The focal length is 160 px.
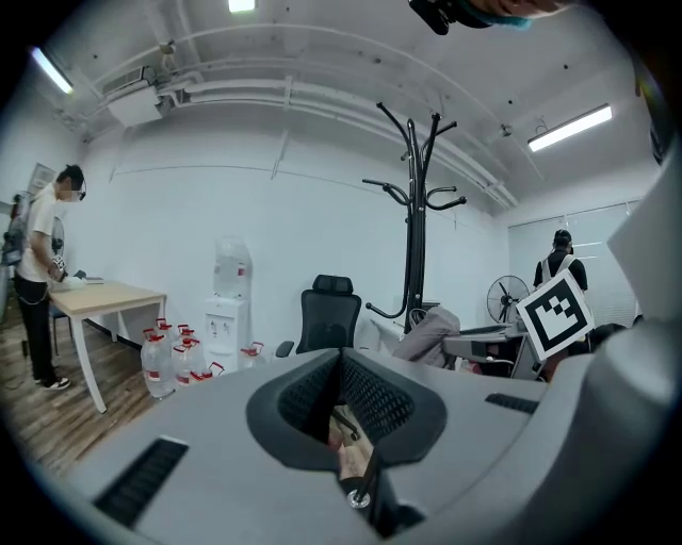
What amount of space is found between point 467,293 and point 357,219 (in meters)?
2.10

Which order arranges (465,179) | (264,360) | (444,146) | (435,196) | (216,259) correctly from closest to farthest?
(216,259), (264,360), (444,146), (435,196), (465,179)

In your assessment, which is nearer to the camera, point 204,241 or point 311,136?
point 204,241

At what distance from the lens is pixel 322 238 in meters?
1.63

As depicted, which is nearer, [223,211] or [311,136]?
[223,211]

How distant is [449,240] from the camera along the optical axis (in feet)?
6.89

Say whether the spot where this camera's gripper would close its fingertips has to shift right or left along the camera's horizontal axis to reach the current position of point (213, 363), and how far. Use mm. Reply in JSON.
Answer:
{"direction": "left", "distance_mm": 824}

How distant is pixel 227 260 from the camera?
116.2cm

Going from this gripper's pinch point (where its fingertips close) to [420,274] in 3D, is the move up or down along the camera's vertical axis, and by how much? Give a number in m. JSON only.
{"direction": "up", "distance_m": 0.044}

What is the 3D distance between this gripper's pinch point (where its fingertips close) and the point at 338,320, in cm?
133.9

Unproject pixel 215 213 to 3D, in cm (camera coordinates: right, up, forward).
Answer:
(-126.7, 58.1, 134.6)

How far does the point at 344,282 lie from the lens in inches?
58.41

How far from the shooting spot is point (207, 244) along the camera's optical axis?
1323 mm

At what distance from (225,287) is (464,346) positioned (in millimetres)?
1533

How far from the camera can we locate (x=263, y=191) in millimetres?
1480

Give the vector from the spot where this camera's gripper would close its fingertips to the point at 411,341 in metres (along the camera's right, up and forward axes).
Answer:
(0.108, -0.062, 0.130)

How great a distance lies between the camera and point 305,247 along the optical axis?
1581 millimetres

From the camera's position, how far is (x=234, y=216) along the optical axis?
140.2 cm

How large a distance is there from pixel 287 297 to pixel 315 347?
0.55m

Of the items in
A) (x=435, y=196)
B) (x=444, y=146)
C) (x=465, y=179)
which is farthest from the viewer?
(x=465, y=179)

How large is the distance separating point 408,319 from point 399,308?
3.708 feet

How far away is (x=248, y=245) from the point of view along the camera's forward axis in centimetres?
143.8

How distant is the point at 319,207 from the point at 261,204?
59.3cm

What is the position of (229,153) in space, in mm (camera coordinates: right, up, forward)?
(-1256, 1324, 1370)

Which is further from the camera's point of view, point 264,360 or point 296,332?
point 296,332

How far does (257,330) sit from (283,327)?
27.0 centimetres

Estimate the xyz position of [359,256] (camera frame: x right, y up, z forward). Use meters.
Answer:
(0.201, 0.159, 1.727)
